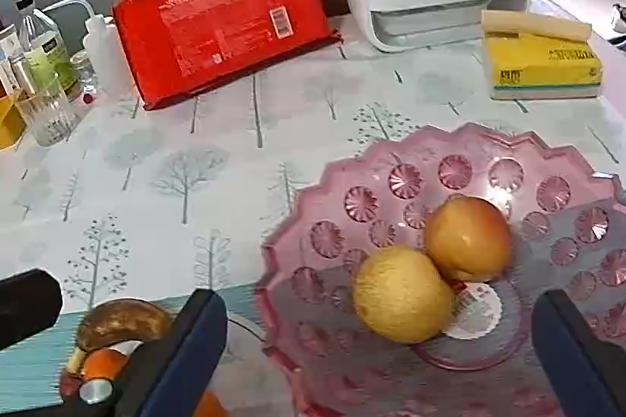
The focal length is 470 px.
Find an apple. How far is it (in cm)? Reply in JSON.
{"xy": [469, 239], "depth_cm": 31.3}
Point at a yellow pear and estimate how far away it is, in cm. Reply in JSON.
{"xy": [399, 292], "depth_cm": 27.6}
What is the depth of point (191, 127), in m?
0.557
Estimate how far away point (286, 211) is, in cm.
43.5
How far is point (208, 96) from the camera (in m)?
0.610
